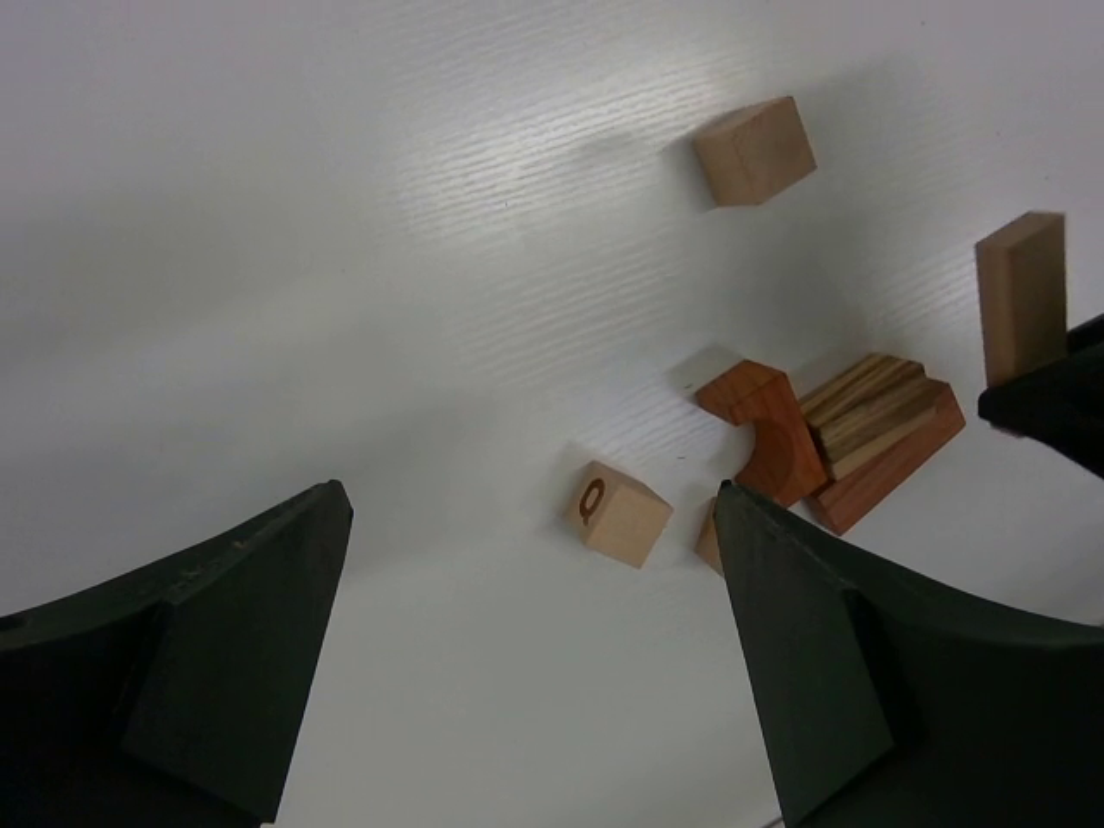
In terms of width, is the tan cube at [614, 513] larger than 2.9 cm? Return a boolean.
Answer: true
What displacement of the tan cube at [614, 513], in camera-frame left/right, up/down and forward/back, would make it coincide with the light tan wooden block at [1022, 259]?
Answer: 15 cm to the right, 10 cm up and 2 cm back
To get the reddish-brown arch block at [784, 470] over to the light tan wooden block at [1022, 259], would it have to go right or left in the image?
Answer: right
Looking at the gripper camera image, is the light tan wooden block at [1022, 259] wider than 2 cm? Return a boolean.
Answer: true
